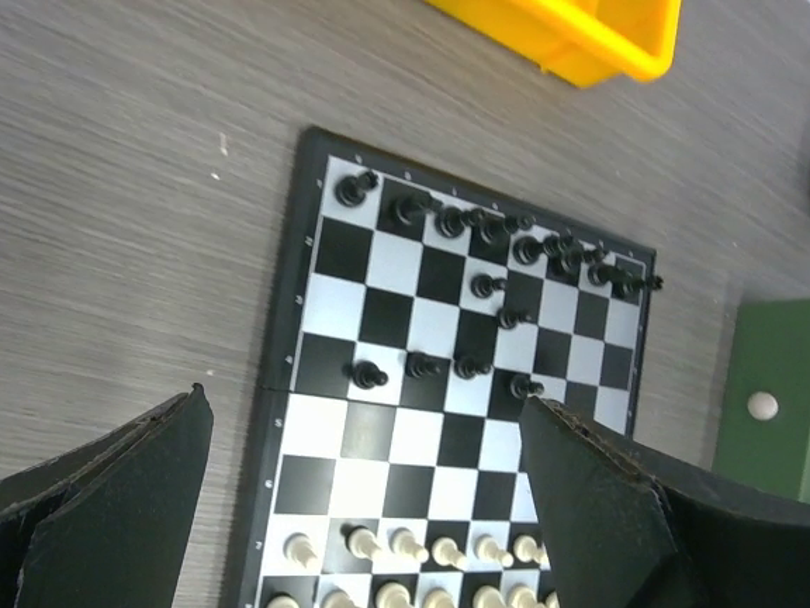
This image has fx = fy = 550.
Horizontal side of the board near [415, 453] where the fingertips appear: left
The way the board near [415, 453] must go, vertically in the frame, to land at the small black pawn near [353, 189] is up.
